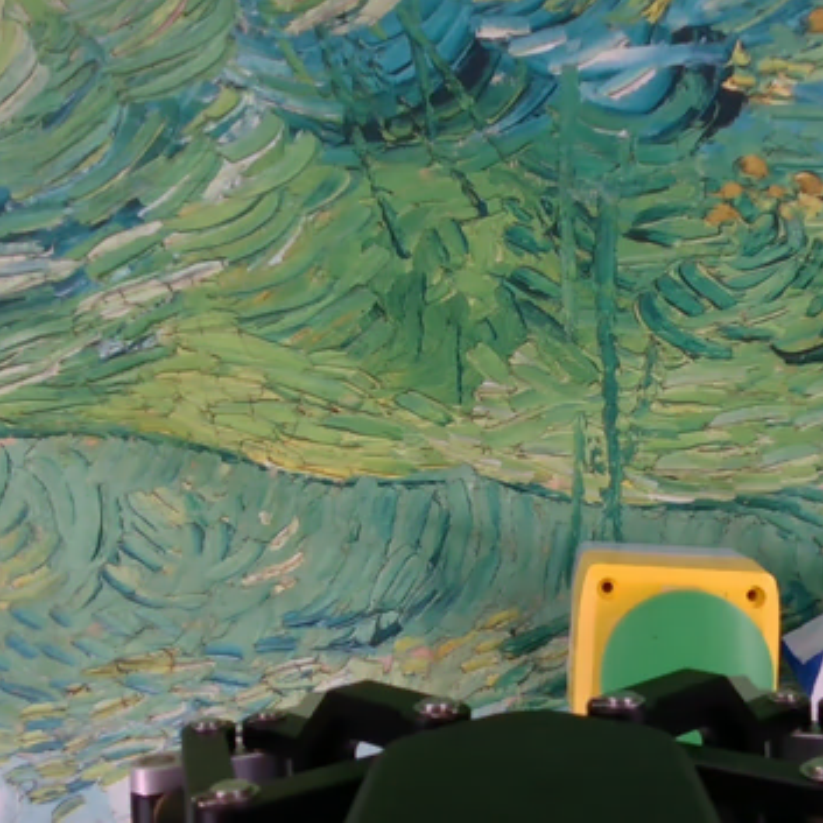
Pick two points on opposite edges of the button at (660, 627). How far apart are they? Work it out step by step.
Real span: about 7.5 cm
Opposite edges: (570, 627), (779, 627)
Span in the image = 779 - 570 = 209 px
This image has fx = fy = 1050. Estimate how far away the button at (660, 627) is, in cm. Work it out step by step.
Depth = focal length * real span / span in the image = 1050 * 7.5 / 209 = 37.7 cm
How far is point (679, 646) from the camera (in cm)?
35.9
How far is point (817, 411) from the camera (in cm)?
44.2
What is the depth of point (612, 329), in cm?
44.1
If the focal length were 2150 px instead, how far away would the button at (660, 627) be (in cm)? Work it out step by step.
Depth = focal length * real span / span in the image = 2150 * 7.5 / 209 = 77.2 cm
